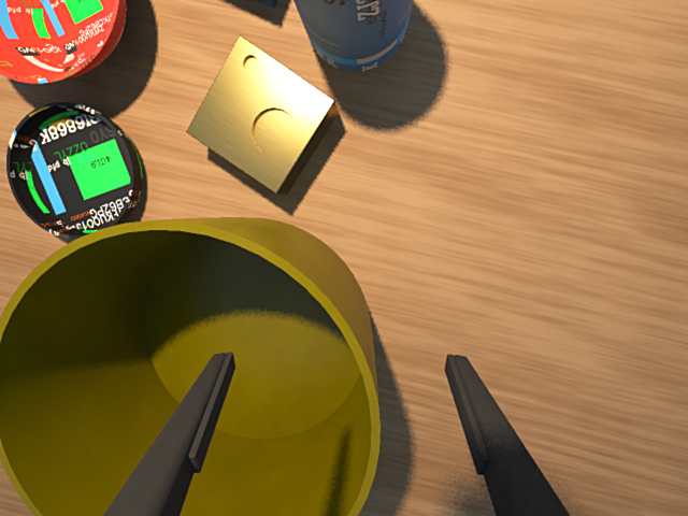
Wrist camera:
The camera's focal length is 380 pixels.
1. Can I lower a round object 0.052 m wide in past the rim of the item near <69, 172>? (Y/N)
Y
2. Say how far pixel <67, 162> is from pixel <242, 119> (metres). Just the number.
0.160
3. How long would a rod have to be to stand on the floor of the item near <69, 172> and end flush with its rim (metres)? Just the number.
0.015
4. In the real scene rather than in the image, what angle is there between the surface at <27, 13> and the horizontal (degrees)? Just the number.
52
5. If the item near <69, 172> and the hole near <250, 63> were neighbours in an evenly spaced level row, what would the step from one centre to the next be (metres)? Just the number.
0.164
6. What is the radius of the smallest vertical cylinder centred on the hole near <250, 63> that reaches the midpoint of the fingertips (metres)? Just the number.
0.154
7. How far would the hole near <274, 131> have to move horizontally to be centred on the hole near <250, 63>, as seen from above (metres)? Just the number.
0.046
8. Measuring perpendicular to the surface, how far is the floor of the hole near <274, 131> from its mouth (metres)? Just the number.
0.003
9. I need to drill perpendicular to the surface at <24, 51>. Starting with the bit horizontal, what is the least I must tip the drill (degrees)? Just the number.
35
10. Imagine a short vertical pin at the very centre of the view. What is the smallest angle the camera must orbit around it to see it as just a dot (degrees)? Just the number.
10
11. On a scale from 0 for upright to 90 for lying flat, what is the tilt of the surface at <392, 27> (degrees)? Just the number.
0
